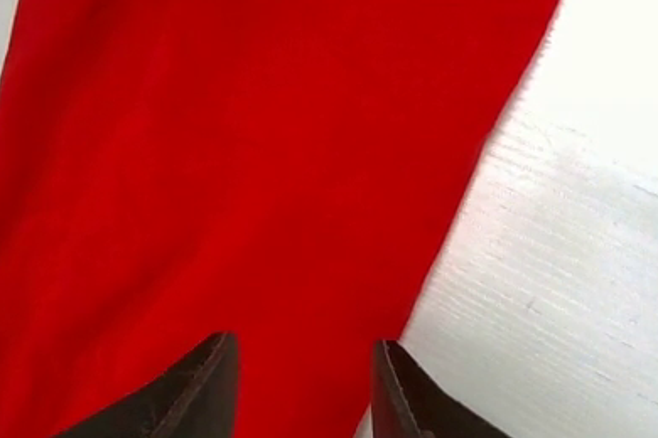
To reach the red cloth @ (267, 63), the hand has to go left.
Looking down the gripper's axis, the fingertips are behind the red cloth @ (267, 63) by 14.7cm.
